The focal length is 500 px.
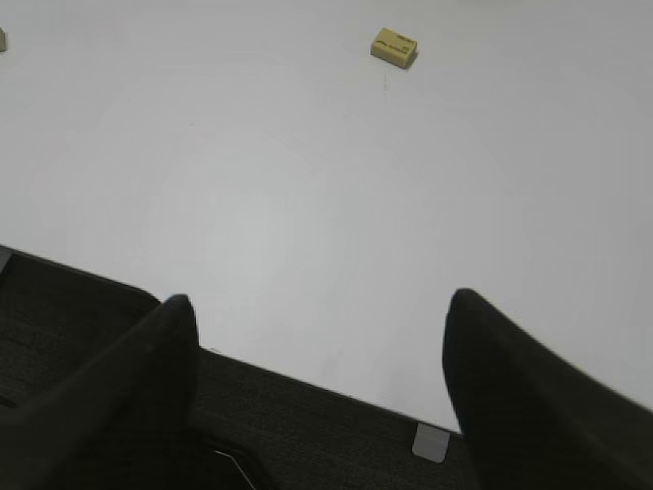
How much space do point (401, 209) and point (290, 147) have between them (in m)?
0.094

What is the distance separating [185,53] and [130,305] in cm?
73.1

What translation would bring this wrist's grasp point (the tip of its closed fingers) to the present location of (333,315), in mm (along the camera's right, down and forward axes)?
(4, 31, 196)

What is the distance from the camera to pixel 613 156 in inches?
14.40

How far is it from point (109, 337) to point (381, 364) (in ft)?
2.741

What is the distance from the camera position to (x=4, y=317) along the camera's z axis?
1.003 m

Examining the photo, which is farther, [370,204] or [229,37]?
[229,37]

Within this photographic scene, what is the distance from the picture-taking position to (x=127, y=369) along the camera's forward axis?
8.5 centimetres

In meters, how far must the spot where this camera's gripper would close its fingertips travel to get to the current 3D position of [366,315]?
0.200

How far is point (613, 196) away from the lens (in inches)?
13.87

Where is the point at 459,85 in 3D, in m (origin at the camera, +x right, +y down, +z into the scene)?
(0.102, -0.110, 0.393)

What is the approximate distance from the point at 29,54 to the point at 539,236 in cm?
41.5

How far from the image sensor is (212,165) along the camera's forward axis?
362mm

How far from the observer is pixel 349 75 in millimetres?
397

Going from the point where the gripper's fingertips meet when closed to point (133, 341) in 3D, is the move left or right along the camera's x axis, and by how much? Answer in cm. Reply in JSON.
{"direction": "left", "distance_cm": 3.5}

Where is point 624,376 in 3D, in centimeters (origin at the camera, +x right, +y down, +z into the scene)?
(17.7, 9.0, 30.2)

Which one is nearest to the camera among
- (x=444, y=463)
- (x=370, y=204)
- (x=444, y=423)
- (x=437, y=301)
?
(x=444, y=423)

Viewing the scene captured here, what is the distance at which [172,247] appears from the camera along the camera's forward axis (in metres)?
0.336

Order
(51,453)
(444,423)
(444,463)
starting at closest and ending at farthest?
(51,453) → (444,423) → (444,463)

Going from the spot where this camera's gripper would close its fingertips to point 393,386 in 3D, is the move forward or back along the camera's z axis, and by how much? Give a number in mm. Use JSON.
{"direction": "forward", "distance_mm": 178}

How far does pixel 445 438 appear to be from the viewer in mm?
923

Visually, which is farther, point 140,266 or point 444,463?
point 444,463

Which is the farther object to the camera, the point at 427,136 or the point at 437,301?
the point at 427,136

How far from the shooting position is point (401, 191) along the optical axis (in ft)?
1.161

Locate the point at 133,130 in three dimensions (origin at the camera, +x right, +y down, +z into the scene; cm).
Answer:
(-14.6, -7.2, 37.6)

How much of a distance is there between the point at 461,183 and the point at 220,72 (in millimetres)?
206

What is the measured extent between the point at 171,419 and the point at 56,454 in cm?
4.3
